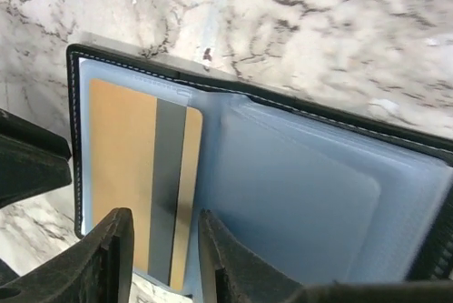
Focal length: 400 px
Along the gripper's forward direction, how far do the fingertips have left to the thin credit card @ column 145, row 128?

1.2 inches

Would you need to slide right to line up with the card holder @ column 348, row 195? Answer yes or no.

yes

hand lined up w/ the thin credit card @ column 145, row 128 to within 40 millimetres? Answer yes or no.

yes

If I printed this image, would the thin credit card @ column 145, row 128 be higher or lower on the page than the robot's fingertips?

higher

